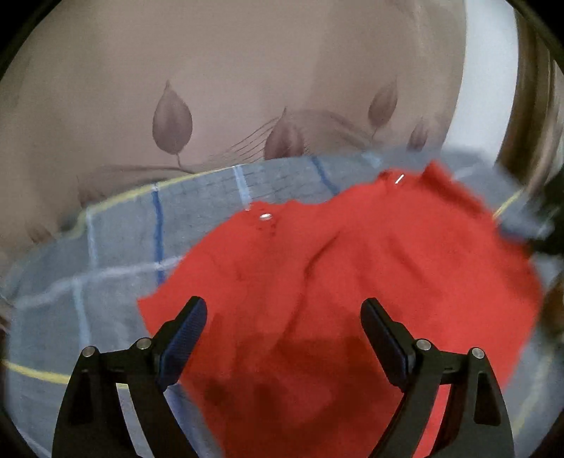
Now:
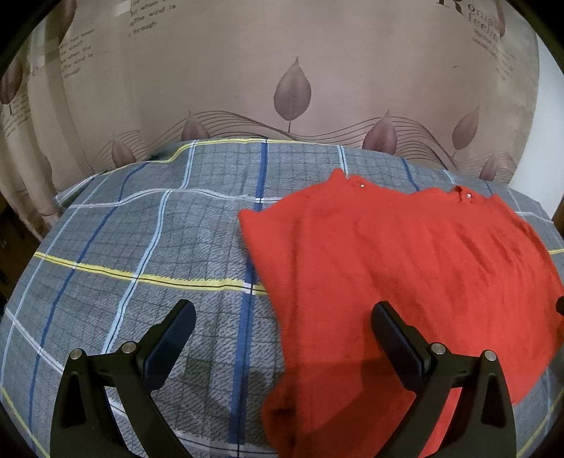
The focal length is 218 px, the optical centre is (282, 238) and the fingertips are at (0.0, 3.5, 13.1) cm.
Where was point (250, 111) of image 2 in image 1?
[133, 158]
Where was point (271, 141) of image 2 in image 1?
[161, 186]
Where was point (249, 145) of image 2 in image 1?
[140, 199]
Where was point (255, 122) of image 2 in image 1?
[141, 168]
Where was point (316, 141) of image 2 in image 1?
[210, 167]
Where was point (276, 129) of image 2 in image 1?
[165, 167]
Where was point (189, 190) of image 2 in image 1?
[95, 272]
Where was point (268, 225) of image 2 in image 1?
[165, 307]
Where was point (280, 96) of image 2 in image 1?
[159, 130]
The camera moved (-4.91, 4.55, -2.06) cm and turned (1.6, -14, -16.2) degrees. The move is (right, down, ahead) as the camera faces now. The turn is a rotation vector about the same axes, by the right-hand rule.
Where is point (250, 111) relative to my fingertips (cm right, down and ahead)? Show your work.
Match in image 1: (133, 158)
Lens distortion: too large to triangulate
Depth: about 27.0 cm
Right of the camera: about -4.6 cm
Down from the camera: about -18.0 cm
Offset = (right, down, depth) - fingertips = (-4.6, -18.0, 27.0) - (0.0, 3.5, 13.1) = (-4.6, -21.5, 13.9) cm
Between the fingers? no
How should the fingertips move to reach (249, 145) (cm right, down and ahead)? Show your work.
Match in image 1: (140, 199)
Lens distortion: too large to triangulate
Depth: about 27.8 cm
Right of the camera: about -4.5 cm
Down from the camera: about -12.7 cm
Offset = (right, down, depth) - fingertips = (-4.5, -12.7, 27.8) - (0.0, 3.5, 13.1) = (-4.5, -16.2, 14.7) cm
Between the fingers? no
